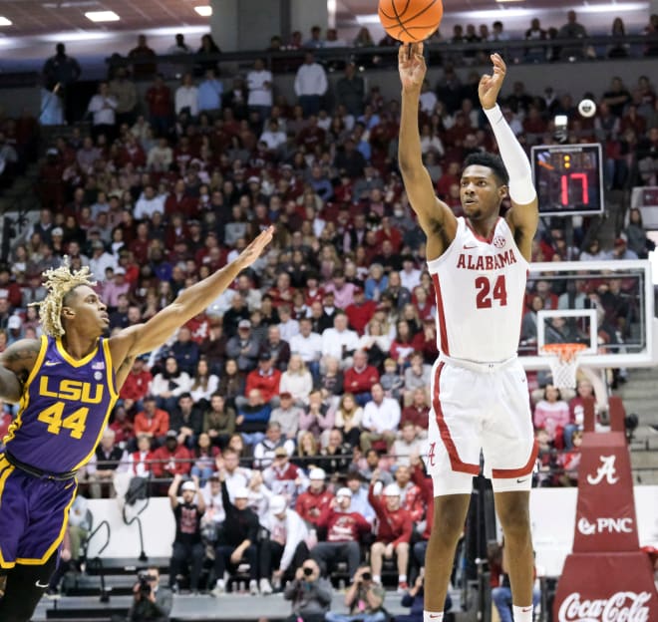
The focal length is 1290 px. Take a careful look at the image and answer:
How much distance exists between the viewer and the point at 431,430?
6.62m

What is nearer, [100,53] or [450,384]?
[450,384]

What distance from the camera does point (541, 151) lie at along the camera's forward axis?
1336 centimetres

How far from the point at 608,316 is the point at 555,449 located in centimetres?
244

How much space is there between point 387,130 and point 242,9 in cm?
553

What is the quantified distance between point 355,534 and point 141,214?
881 cm

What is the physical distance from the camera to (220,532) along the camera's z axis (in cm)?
1455

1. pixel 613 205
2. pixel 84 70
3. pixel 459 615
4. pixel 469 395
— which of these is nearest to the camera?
pixel 469 395

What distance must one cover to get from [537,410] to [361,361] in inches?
93.7

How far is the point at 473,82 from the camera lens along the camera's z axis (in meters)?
22.1

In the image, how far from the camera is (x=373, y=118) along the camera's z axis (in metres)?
21.9

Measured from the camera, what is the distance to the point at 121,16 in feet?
93.4

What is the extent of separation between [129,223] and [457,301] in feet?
48.7

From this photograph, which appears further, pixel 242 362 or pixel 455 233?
pixel 242 362

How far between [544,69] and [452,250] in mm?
17160

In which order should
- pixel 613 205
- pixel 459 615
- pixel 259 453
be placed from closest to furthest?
pixel 459 615 < pixel 259 453 < pixel 613 205

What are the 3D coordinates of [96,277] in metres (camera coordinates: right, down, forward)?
(-3.57, -0.51, 19.75)

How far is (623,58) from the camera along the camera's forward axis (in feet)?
74.8

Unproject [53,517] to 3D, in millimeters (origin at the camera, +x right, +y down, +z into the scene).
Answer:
(-1428, 1071, 6668)

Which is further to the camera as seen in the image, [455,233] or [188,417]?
[188,417]

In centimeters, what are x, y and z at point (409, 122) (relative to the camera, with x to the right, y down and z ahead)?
(39, -92, 630)

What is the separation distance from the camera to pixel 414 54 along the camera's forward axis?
6.34m

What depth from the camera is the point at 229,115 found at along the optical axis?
22719mm
